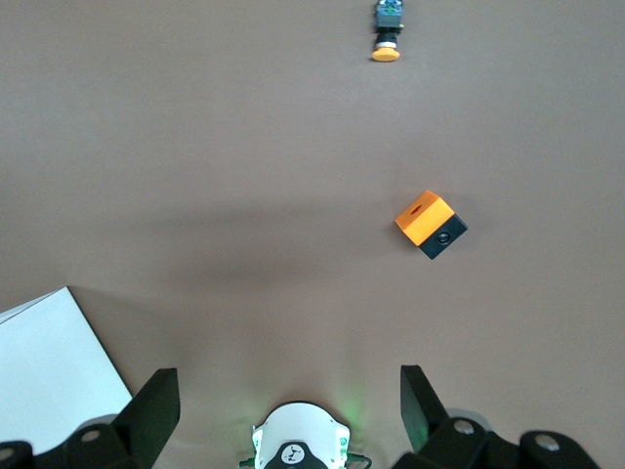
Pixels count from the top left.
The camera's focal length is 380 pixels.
Check if pixel <136, 242> is closer to camera than the button at <388, 29>. Write 1 for yes and 0 for no.
0
I'm checking: the orange cube at <430, 224> further than 34 in from the camera? Write 1 for yes and 0 for no.
0
Where along the depth axis is pixel <122, 103>, counting from the camera? Measure in inches. Digits only.
23.0
distance from camera to pixel <428, 149>? Measure in inches. Digits only.
23.1
In three-dimensional space, how far apart are the button at <388, 29> and the orange cube at <430, 224>? Measure in inches. Digits only.
11.0
